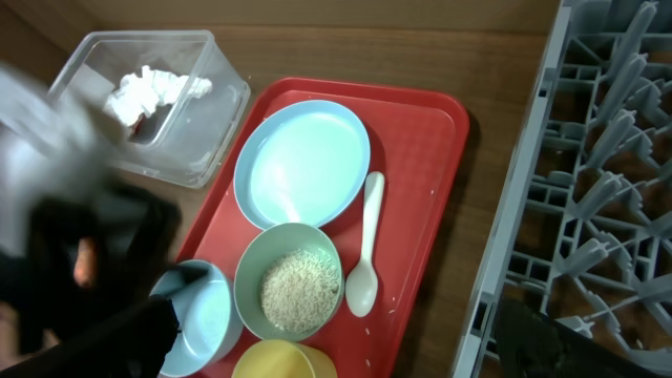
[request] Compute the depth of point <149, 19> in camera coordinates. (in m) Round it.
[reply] I'd say 0.73 meters.
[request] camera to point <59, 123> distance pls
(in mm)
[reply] It's about 170 millimeters away.
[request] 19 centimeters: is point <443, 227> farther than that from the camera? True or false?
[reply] true
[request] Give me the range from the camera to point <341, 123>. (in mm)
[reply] 444 millimeters.
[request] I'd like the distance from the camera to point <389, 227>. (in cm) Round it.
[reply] Somewhere near 37 centimeters.
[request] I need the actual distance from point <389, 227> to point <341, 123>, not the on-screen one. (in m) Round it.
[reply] About 0.15 meters, straight-line.
